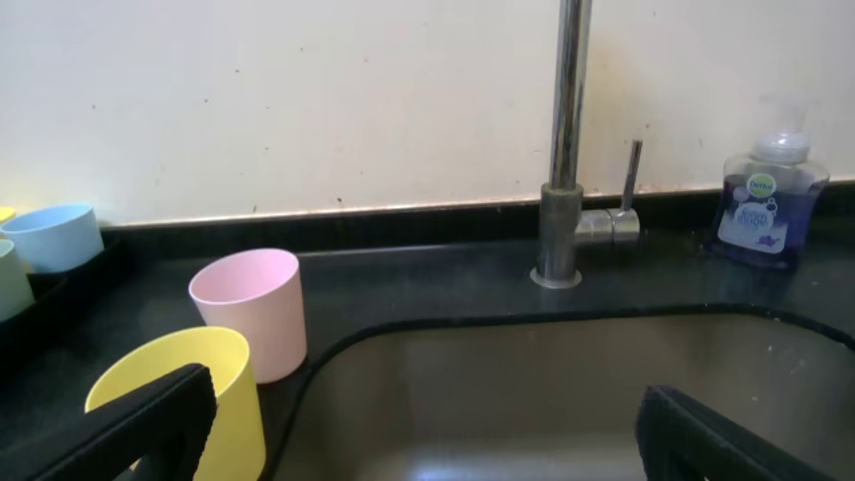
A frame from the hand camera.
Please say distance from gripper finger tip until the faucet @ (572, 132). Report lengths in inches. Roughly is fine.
13
